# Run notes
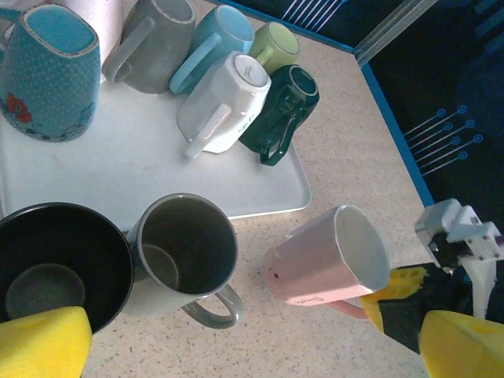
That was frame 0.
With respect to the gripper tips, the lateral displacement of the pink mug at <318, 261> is 5.6 centimeters right.
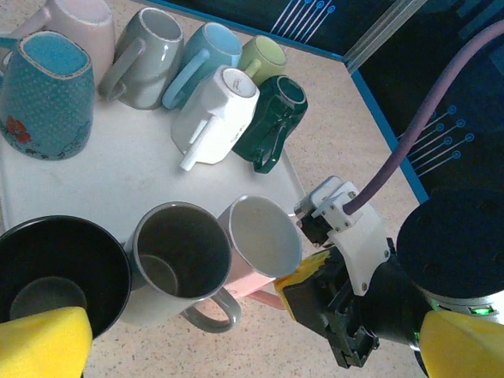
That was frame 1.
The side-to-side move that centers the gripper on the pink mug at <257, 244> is 0.3 centimeters right.
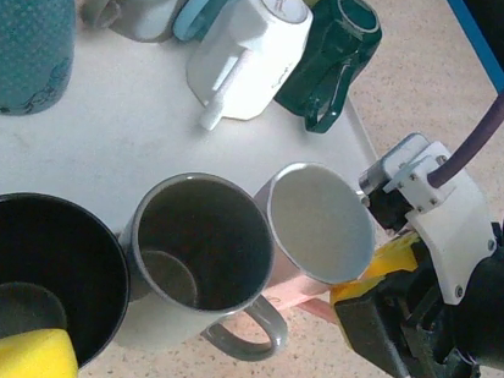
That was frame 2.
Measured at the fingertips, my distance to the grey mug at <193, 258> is 25.9 centimeters.
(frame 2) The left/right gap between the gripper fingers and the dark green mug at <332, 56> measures 2.0 centimeters right.
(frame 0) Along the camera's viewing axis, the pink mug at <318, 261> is 29.2 centimeters out.
